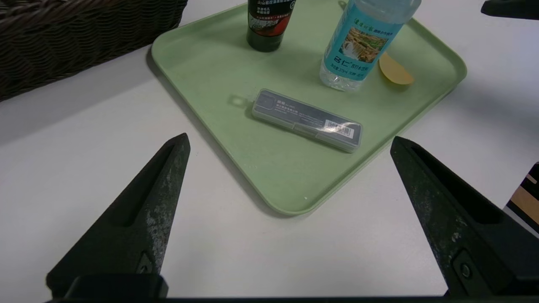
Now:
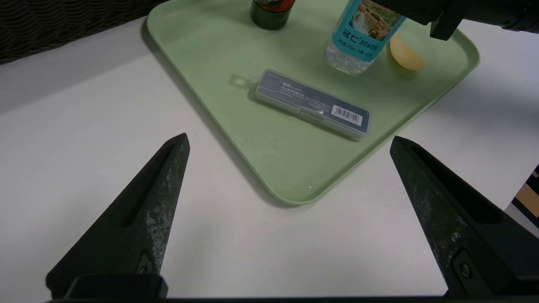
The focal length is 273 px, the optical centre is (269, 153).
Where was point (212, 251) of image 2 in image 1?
[212, 260]
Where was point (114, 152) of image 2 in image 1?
[121, 170]
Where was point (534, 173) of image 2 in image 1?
[528, 176]
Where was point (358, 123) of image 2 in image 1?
[350, 136]
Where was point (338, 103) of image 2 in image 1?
[331, 118]
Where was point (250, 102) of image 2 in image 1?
[247, 119]
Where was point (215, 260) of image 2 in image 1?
[215, 269]
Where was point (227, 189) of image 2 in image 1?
[226, 201]
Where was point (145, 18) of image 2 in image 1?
[149, 46]
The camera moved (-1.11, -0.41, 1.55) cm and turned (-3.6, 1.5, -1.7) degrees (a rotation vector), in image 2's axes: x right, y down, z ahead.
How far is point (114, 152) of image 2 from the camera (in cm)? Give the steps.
Match in image 1: (121, 170)
Lens distortion: small
Without the rotation = (121, 170) rotated by (3.6, -1.5, 1.7) degrees = (112, 148)
Parallax in y = 148 − 152 = -4 px, too small to triangulate
Depth ≈ 24.1 cm
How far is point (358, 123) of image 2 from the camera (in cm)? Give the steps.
Match in image 1: (350, 136)
Lens distortion: small
Without the rotation = (350, 136) rotated by (3.6, -1.5, 1.7) degrees = (343, 121)
Parallax in x = 343 − 358 = -15 px
Pixels from centre = 343 − 269 = 74 px
Depth = (focal length × move right − pixels from centre × move ahead) ÷ parallax = (273 × (-1.11) − 74 × 1.55) ÷ (-15) = (-303.03 − 114.7) ÷ (-15) = -417.73 ÷ (-15) = 27.8 cm
